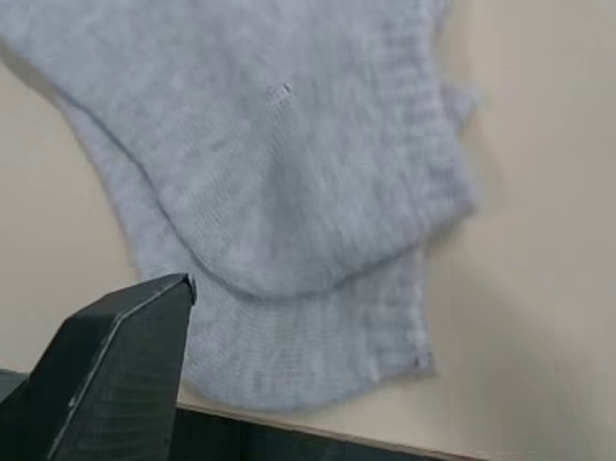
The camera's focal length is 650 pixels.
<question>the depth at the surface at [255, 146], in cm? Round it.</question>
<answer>~18 centimetres</answer>
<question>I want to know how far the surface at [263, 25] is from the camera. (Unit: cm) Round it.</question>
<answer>~19 centimetres</answer>
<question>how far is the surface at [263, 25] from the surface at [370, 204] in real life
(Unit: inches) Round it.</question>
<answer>~3 inches</answer>
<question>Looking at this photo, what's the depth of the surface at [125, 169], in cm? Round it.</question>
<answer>~20 centimetres</answer>
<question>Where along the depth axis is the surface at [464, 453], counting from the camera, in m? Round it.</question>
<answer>~0.14 metres</answer>
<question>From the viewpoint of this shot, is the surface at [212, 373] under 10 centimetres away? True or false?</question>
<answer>false</answer>
